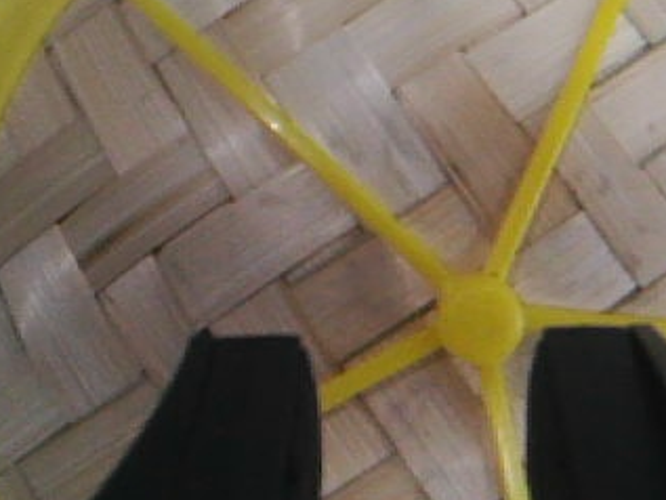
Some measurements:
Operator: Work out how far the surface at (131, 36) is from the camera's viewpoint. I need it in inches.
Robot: 7.5
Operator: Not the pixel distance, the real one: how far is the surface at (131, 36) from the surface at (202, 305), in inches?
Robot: 2.0
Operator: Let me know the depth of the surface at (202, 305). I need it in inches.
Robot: 7.2
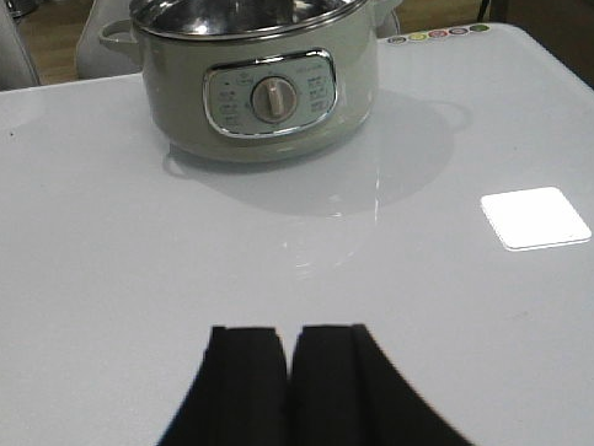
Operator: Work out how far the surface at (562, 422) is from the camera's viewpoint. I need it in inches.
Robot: 14.1
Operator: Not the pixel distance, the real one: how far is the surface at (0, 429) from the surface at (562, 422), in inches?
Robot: 13.5
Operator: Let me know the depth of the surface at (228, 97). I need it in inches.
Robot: 20.7
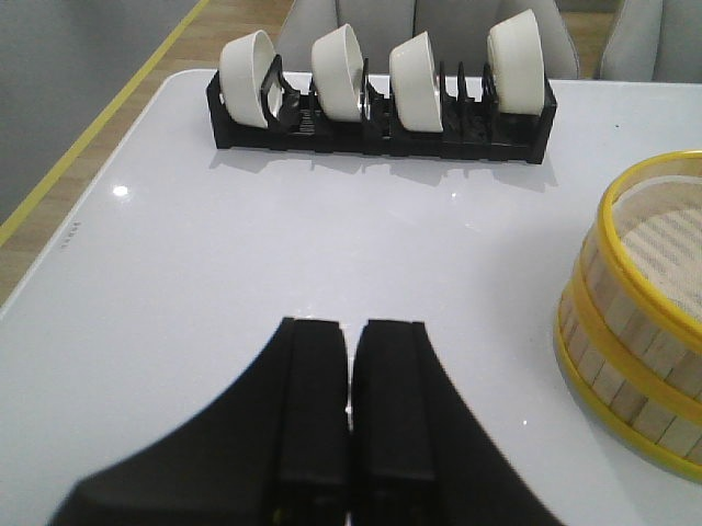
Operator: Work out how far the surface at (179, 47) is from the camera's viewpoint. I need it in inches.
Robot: 110.0
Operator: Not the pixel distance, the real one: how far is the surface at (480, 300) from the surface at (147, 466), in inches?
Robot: 17.6
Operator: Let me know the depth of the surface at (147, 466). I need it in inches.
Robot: 2.6
